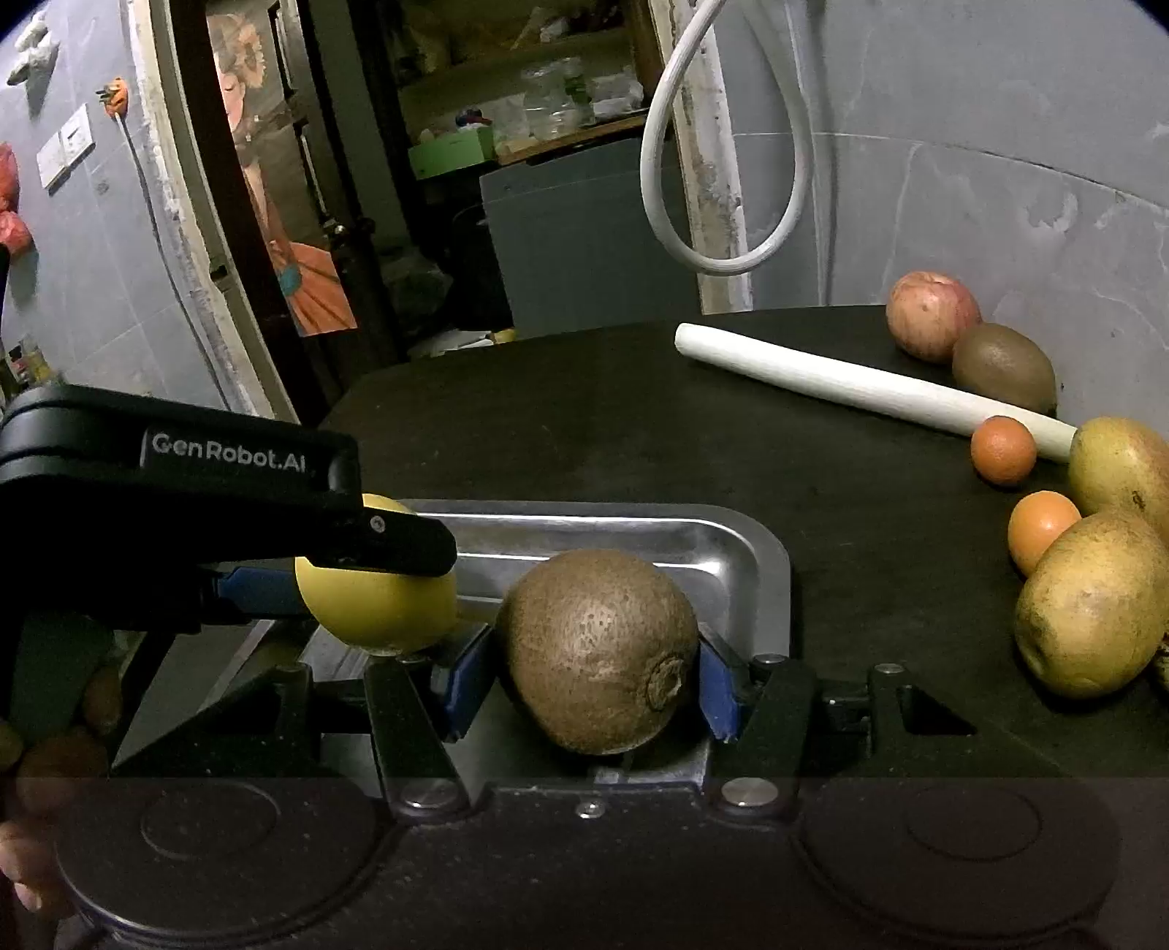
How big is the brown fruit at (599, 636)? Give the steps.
Real size ≈ 5.0 cm
Opposite edges: (571, 551), (636, 746)
Apparent size = √((636 − 571)² + (746 − 551)²) = 206 px
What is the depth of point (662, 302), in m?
1.022
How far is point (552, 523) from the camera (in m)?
0.222
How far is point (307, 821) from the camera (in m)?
0.046
